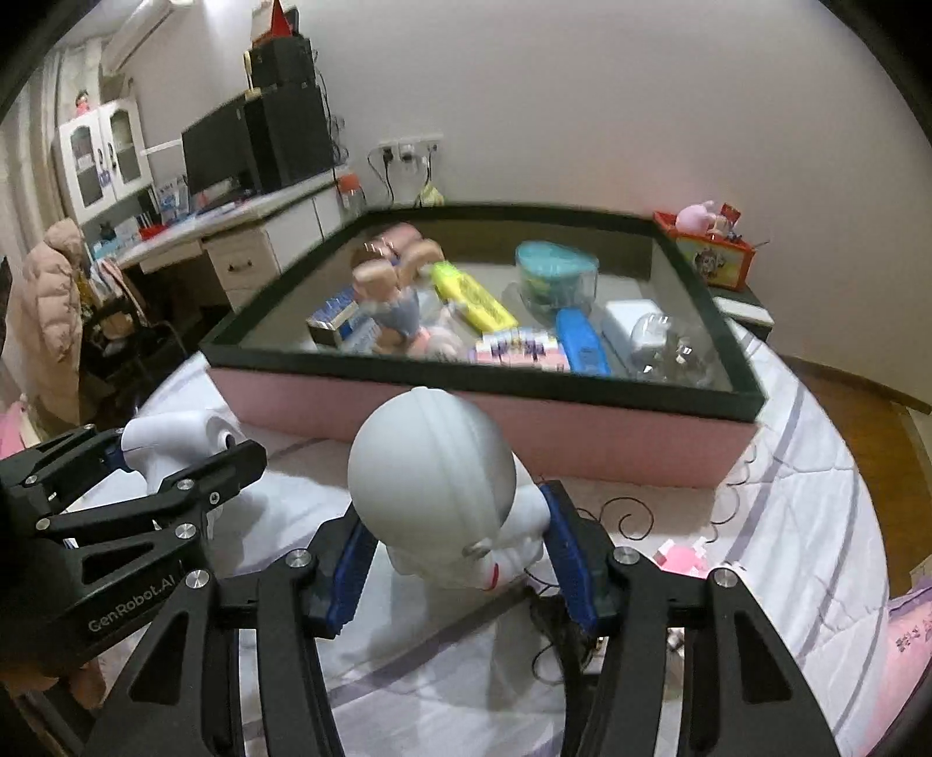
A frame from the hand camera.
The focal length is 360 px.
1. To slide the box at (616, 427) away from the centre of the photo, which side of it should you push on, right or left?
Left.
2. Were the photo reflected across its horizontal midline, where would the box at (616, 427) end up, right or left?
Right.
